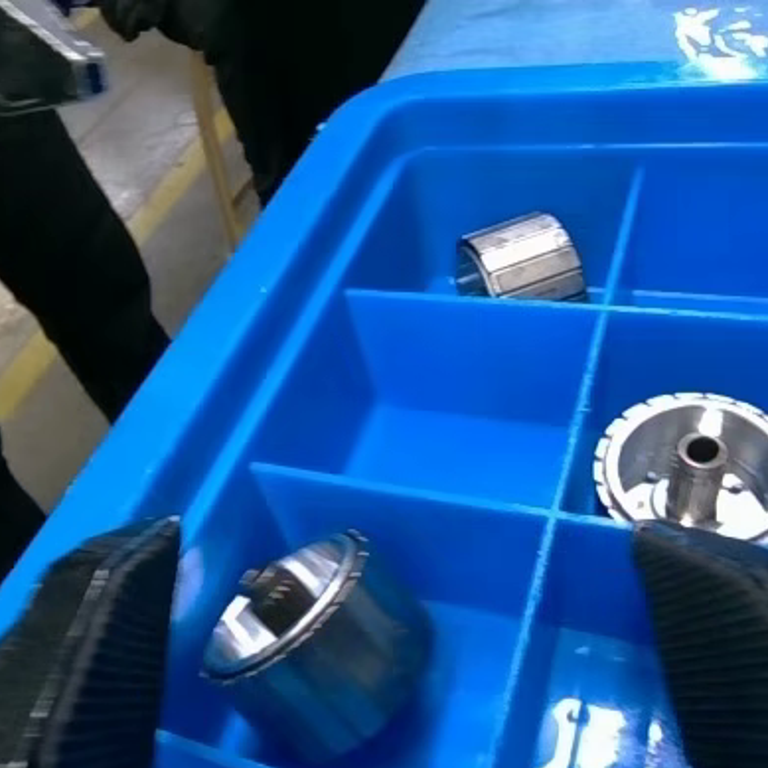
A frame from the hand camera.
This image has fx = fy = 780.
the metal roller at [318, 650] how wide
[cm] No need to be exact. Approximately 3cm.
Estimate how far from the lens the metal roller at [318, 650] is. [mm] Approximately 121mm.
